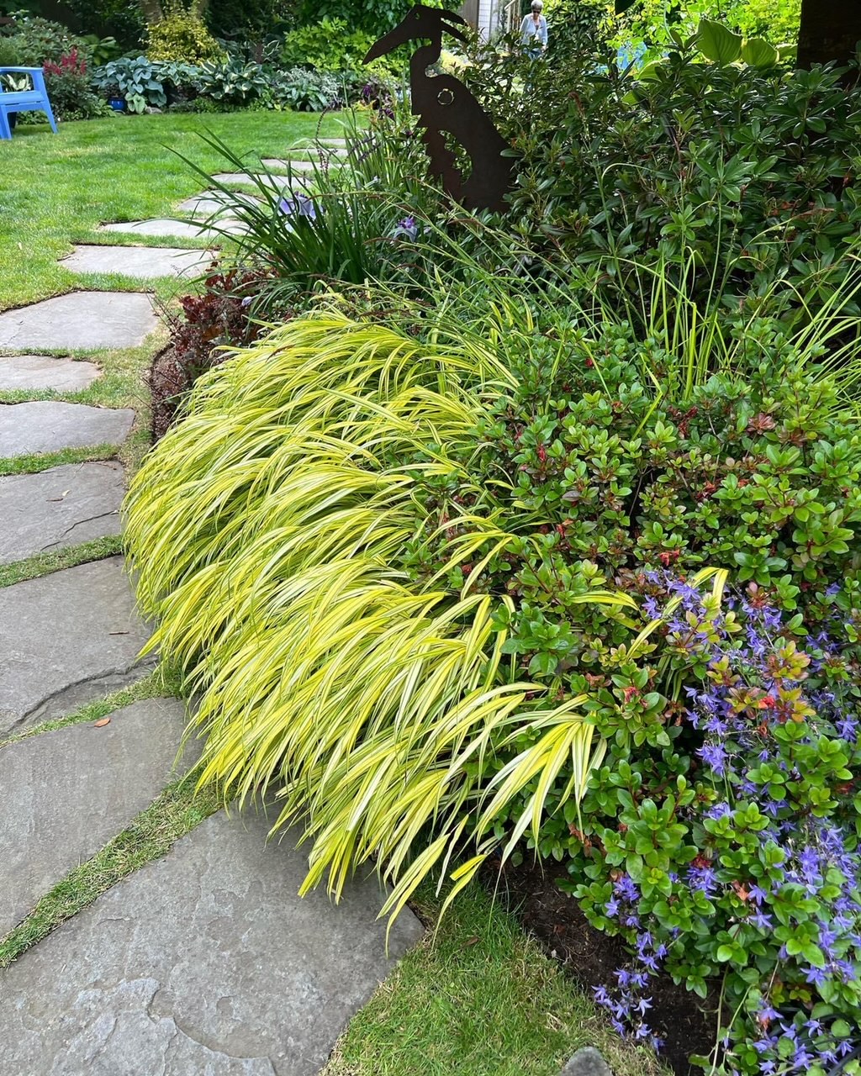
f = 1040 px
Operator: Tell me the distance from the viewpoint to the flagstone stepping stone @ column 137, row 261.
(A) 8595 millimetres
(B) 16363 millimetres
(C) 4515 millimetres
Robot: C
